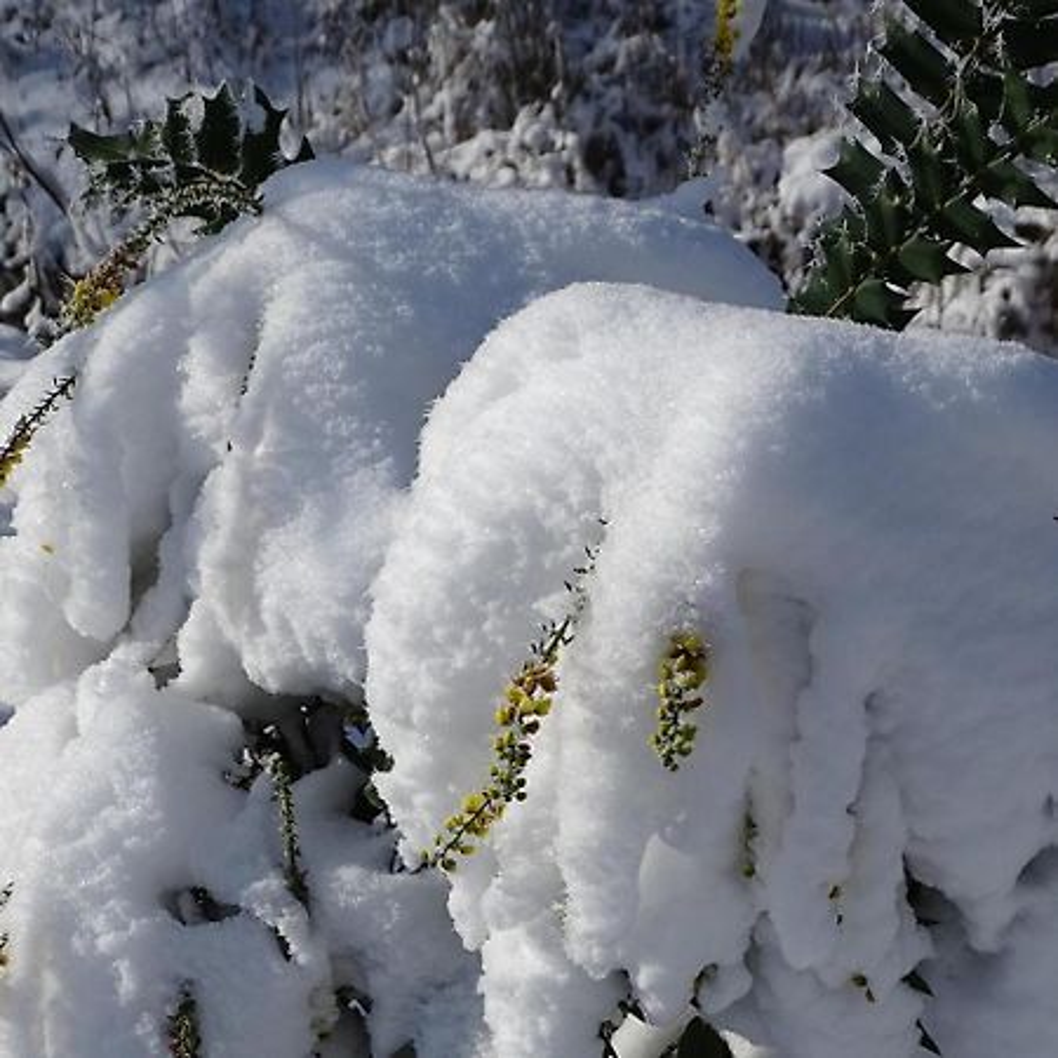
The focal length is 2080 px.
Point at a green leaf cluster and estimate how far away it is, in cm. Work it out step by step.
Location: (189, 153)
Edges: (90, 170), (306, 139)
Apparent size = sqrt((306 - 90)^2 + (170 - 139)^2) = 218 px
True size ≈ 17.3 cm
Depth = focal length * true size / apparent size = 2080 * 17.3 / 218 = 165.1 cm
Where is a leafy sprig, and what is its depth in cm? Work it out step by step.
Location: (513, 734)
Edges: (450, 871), (596, 548)
Apparent size = sqrt((596 - 450)^2 + (871 - 548)^2) = 354 px
True size ≈ 18.9 cm
Depth = focal length * true size / apparent size = 2080 * 18.9 / 354 = 111.1 cm
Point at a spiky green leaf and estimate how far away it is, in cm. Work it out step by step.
Location: (219, 132)
Edges: (219, 172), (224, 83)
Apparent size = sqrt((224 - 219)^2 + (172 - 83)^2) = 89 px
True size ≈ 7.1 cm
Depth = focal length * true size / apparent size = 2080 * 7.1 / 89 = 165.9 cm
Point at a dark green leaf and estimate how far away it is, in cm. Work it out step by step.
Location: (262, 144)
Edges: (255, 186), (269, 99)
Apparent size = sqrt((269 - 255)^2 + (186 - 99)^2) = 88 px
True size ≈ 7.0 cm
Depth = focal length * true size / apparent size = 2080 * 7.0 / 88 = 165.5 cm
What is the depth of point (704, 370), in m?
1.140
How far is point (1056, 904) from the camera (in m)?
1.185
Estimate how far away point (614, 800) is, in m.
1.128
